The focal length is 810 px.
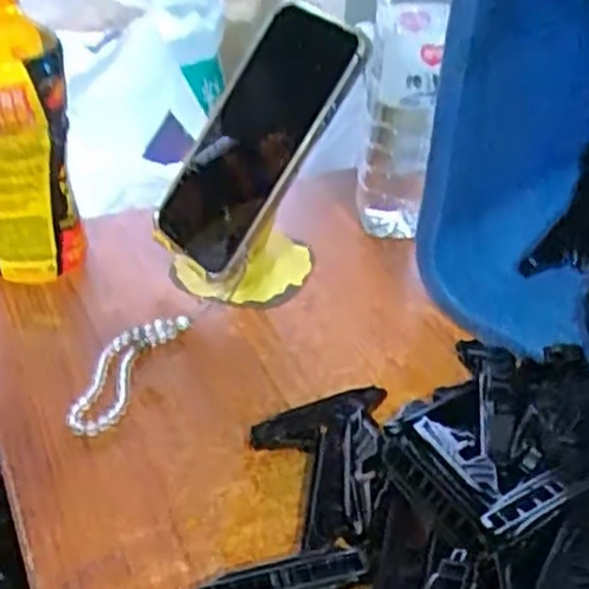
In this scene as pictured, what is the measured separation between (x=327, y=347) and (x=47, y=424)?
0.564 ft

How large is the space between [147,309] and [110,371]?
6.2cm

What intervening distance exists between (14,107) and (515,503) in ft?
1.130

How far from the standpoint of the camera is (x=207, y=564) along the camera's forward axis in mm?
372

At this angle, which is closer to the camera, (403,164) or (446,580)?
(446,580)

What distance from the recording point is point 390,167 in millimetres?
586

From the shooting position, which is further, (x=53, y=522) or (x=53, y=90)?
(x=53, y=90)

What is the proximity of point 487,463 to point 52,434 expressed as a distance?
228mm

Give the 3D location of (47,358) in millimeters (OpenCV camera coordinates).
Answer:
(-149, 39, 483)

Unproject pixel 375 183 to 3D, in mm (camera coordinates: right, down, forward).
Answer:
(58, -79, 597)

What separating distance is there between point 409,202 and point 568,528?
32.2 centimetres

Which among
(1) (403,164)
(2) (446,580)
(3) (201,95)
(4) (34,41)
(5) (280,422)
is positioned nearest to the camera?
(2) (446,580)

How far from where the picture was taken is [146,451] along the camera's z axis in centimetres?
42.3

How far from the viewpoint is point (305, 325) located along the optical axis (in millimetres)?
513

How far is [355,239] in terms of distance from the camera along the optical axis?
62.8 centimetres

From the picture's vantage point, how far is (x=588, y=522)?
1.090 feet

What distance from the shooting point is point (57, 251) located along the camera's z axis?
53.9 cm

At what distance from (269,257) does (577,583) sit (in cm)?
31.0

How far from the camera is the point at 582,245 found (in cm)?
55.5

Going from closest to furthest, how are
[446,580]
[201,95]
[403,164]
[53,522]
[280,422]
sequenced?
[446,580], [53,522], [280,422], [403,164], [201,95]

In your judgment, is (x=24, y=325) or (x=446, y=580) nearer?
(x=446, y=580)

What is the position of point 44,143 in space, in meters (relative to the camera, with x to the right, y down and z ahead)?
(-0.151, -0.091, 0.487)

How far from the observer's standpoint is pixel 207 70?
1.141 meters
